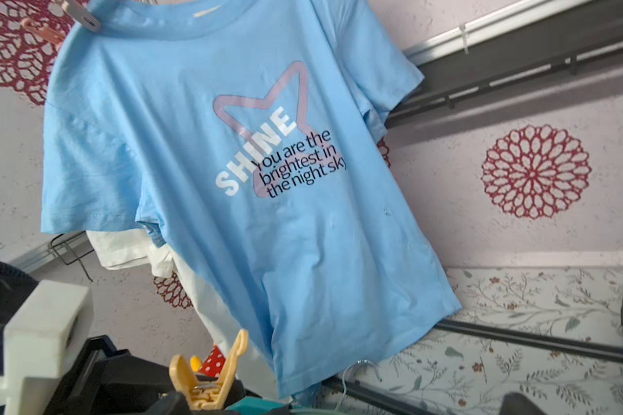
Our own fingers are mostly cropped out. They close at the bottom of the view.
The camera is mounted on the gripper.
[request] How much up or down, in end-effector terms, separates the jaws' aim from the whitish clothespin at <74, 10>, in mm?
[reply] up: 123
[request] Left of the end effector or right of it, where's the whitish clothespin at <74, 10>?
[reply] left
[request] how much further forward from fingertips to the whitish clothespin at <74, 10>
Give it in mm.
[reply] 323
